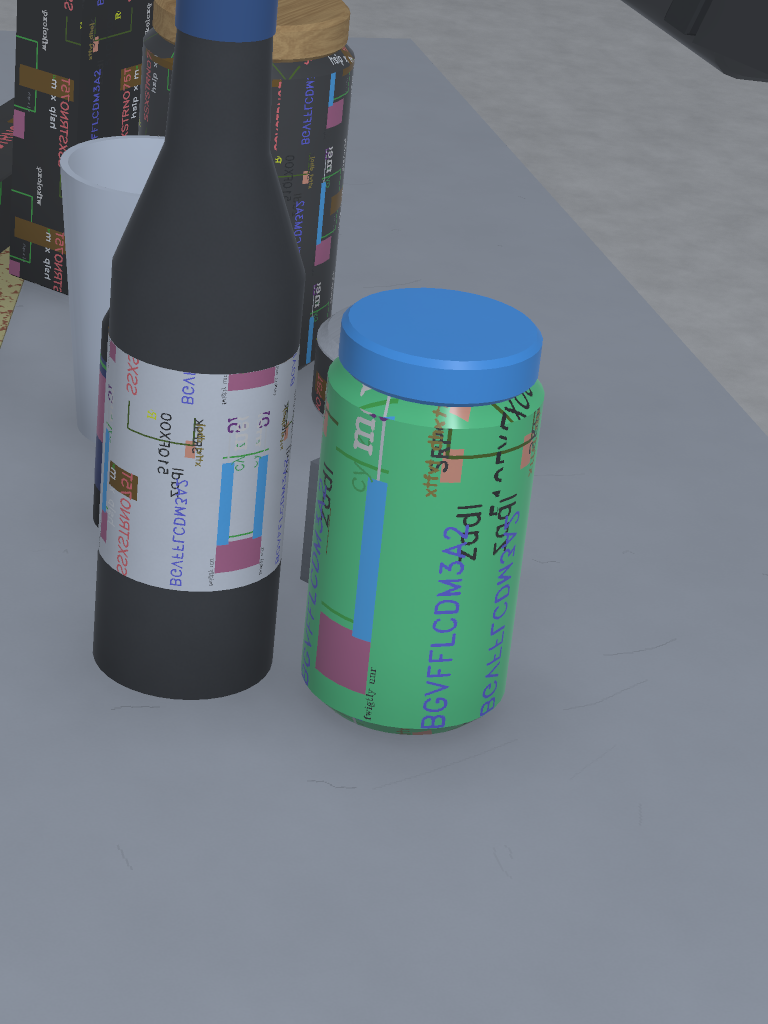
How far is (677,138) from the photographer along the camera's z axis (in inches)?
138.53

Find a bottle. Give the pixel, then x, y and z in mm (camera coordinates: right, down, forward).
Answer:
[201,379], at (-55, -40, 766)

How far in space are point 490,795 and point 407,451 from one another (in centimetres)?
11.2

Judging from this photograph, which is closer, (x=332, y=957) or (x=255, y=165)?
(x=332, y=957)

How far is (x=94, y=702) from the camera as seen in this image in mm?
810

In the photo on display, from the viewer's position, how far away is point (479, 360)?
0.753 meters

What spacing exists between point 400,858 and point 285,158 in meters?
0.356

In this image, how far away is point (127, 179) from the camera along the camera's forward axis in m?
0.984

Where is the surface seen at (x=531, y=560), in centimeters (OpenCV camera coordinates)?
(5.4, 1.8, 92.8)

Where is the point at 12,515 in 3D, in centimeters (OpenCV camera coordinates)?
(-13.5, 0.1, 92.1)

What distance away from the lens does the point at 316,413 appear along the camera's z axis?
102.7cm

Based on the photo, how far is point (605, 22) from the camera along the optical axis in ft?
13.230

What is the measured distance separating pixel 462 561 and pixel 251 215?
0.407 ft

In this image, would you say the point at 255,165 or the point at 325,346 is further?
the point at 325,346

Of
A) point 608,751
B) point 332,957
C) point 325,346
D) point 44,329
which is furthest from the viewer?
point 44,329

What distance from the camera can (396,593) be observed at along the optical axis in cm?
78.1

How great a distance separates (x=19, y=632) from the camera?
0.845 meters

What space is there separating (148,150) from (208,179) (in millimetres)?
239
